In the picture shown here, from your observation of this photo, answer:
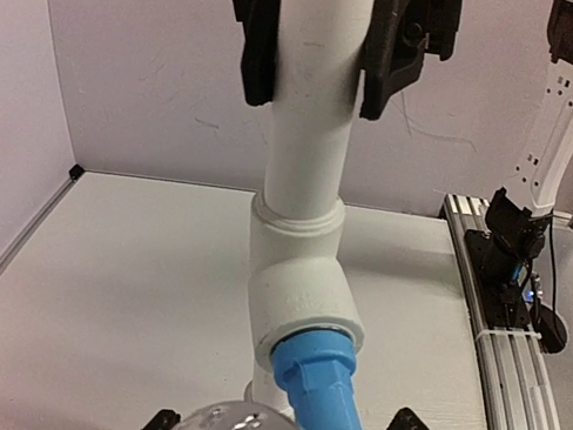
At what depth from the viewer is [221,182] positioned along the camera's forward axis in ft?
2.43

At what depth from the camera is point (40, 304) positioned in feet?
1.58

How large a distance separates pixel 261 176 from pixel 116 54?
344 mm

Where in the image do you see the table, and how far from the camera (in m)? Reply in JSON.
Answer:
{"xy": [125, 289], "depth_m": 0.521}

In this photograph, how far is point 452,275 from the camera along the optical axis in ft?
1.89

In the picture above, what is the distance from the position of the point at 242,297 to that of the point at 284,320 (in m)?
0.41

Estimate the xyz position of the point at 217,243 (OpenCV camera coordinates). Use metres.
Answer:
(-0.105, 0.044, 0.604)

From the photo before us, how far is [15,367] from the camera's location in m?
0.40

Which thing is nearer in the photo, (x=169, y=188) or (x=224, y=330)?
(x=224, y=330)

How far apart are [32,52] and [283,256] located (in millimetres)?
681

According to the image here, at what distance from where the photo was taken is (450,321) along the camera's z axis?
0.51m

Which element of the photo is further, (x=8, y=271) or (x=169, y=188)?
(x=169, y=188)

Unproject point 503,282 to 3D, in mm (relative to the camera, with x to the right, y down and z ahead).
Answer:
(320, 99, 527)

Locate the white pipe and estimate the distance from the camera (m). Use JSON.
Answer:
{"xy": [310, 172], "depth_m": 0.122}

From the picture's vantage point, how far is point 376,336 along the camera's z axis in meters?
0.48

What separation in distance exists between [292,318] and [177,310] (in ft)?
1.36

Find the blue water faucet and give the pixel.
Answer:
(322,401)

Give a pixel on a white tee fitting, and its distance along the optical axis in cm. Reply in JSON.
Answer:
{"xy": [307, 300], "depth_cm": 12.6}

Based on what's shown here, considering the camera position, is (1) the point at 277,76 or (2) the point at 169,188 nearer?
(1) the point at 277,76

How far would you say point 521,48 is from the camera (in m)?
0.52

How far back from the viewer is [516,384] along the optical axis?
0.41 m
